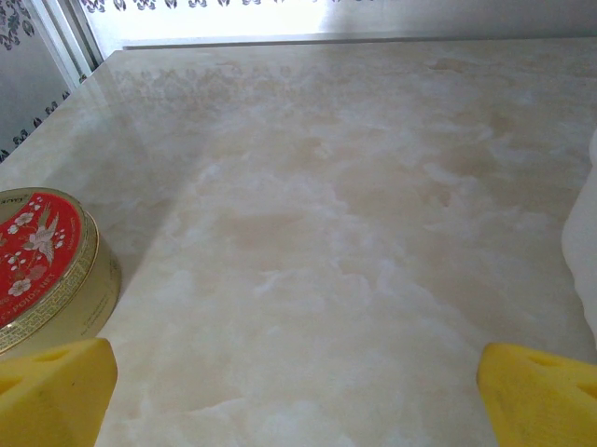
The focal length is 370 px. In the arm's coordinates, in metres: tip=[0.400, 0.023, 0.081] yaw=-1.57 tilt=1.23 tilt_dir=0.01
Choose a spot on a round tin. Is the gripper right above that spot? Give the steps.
Round tin: pixel (91, 296)
Where the gripper would land: (301, 436)
Error right in the picture ~ -0.098 m
Error up in the picture ~ 0.055 m
Picture right, in the arm's axes = (cos(yaw), sin(yaw)) = (cos(-1.57), sin(-1.57)) = (0.001, -1.000)
Picture up, in the arm's axes = (-sin(yaw), cos(yaw)) = (1.000, 0.001)
Move = error right * picture right + error up * picture up = -0.098 * (0.001, -1.000) + 0.055 * (1.000, 0.001) = (0.055, 0.098) m
New position = tip + move = (0.400, 0.023) + (0.055, 0.098) = (0.455, 0.121) m
Distance to move = sqrt(0.055**2 + 0.098**2) = 0.112 m
Lined up (within 0.02 m)? 0.112 >= 0.02, so no
